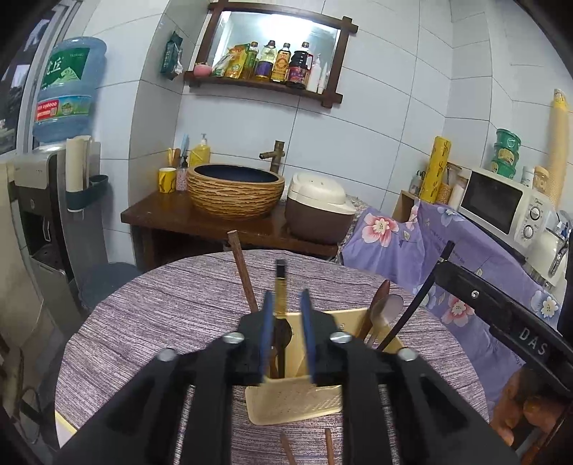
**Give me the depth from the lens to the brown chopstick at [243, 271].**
Approximately 167mm.

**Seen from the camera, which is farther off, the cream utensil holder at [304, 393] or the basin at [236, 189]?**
The basin.

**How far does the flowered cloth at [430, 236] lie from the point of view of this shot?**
Approximately 861mm.

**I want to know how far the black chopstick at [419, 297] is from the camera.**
Approximately 171mm.

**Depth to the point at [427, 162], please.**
Approximately 1070mm.

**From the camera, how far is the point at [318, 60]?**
Approximately 755mm.

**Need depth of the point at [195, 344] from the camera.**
Approximately 292mm.

